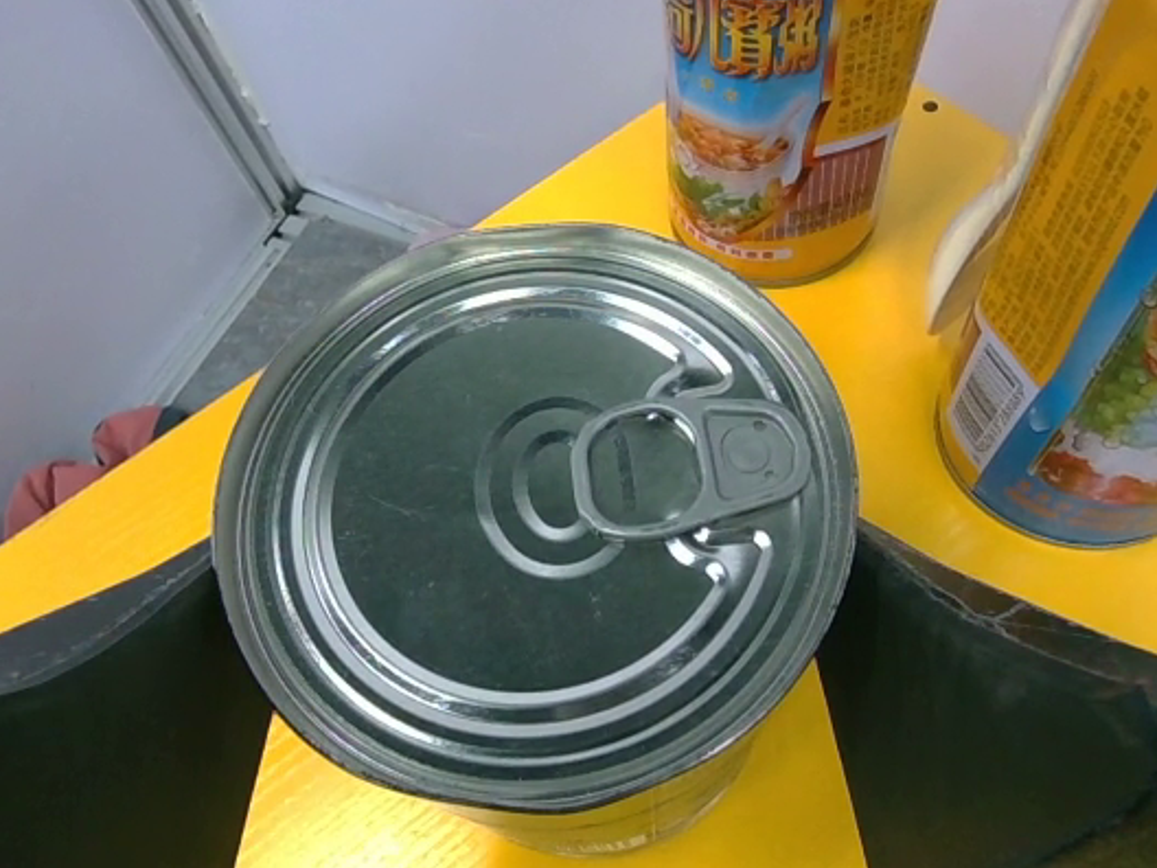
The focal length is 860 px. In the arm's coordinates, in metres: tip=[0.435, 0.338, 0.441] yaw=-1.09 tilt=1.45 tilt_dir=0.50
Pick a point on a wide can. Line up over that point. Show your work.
Wide can: at (1098, 397)
Where the gripper would land: (545, 528)
Gap right in the picture ≈ 0.102 m
Gap up in the picture ≈ 0.023 m
Picture right, in the arm's axes = (cos(yaw), sin(yaw)) = (cos(-1.09), sin(-1.09)) = (0.462, -0.887)
Picture up, in the arm's axes = (-sin(yaw), cos(yaw)) = (0.887, 0.462)
Move = gap right × picture right + gap up × picture up = 0.102 × (0.462, -0.887) + 0.023 × (0.887, 0.462) = (0.068, -0.080) m
New position = tip + move = (0.435, 0.338) + (0.068, -0.080) = (0.503, 0.258) m
Length of the move = √(0.068² + (-0.080)²) = 0.105 m
Lined up to begin with (within 0.02 m)? 0.105 ≥ 0.02, so no
